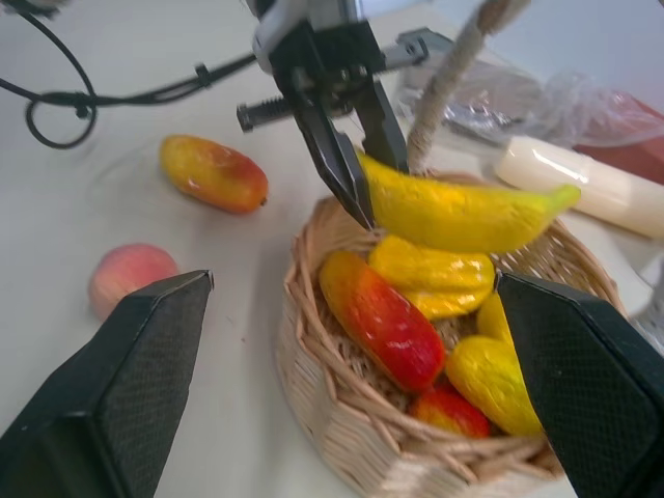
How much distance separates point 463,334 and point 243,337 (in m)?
0.159

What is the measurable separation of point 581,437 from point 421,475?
12.8 centimetres

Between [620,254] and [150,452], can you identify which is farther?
[620,254]

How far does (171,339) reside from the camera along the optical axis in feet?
0.247

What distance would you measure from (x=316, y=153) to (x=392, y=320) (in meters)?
0.118

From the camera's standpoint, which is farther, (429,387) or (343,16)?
(429,387)

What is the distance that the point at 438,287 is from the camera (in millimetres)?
290

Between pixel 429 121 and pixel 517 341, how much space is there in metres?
0.170

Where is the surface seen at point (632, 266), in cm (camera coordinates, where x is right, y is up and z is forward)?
(30.8, -2.0, 41.2)

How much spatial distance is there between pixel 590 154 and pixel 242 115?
490mm

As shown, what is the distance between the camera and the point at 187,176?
0.339 meters

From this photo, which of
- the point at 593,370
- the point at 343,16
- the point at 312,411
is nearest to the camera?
the point at 593,370

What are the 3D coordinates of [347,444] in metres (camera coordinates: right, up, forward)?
(0.010, -0.097, 0.200)

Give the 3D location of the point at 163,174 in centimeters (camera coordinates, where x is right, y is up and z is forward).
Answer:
(-15.1, 6.6, 38.0)

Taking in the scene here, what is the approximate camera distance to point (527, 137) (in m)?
0.459

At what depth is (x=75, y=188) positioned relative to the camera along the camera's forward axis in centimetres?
35.0

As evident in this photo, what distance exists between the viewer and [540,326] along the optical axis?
82mm

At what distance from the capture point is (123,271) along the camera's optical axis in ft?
0.823

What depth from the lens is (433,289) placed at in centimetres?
29.1

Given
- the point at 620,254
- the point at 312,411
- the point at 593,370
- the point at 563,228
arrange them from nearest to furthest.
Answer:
1. the point at 593,370
2. the point at 312,411
3. the point at 563,228
4. the point at 620,254

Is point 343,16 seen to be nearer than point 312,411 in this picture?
Yes

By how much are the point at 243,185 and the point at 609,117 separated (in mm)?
434

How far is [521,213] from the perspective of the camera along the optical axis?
0.174 m
